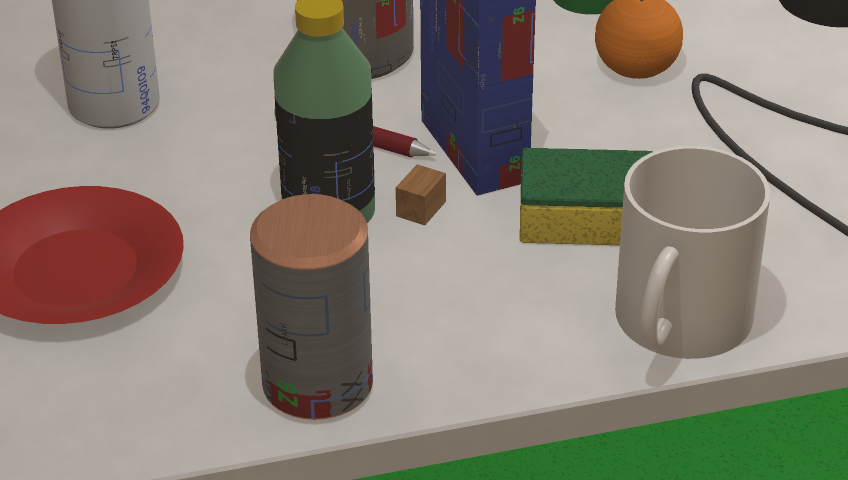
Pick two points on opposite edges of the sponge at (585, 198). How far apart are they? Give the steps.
Physical size ≈ 6.6 cm
Edges: (584, 244), (587, 149)
Apparent size = sqrt((587 - 584)^2 + (244 - 149)^2) = 95 px
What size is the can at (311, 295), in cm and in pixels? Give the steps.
Physical size ≈ 13.3 cm
Edges: (306, 194), (318, 419)
Apparent size = sqrt((318 - 306)^2 + (419 - 194)^2) = 225 px
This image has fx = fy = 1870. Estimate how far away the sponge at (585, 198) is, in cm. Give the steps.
Distance = focal length * physical size / apparent size = 1870 * 6.6 / 95 = 129.9 cm
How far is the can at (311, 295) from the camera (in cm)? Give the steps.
Distance = focal length * physical size / apparent size = 1870 * 13.3 / 225 = 110.5 cm
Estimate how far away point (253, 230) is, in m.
1.045
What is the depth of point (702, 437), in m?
2.088
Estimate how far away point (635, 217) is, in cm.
109.9
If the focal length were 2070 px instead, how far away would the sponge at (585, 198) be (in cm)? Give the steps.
Distance = focal length * physical size / apparent size = 2070 * 6.6 / 95 = 143.8 cm
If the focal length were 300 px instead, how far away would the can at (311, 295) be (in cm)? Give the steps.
Distance = focal length * physical size / apparent size = 300 * 13.3 / 225 = 17.7 cm
